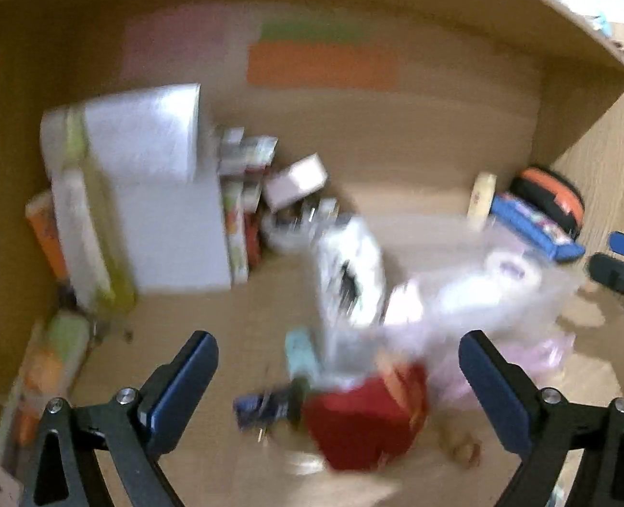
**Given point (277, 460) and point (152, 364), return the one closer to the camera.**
point (277, 460)

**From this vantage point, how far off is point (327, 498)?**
14.1 centimetres

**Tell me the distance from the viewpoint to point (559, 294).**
20.1 centimetres

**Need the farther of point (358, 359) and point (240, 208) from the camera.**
point (240, 208)

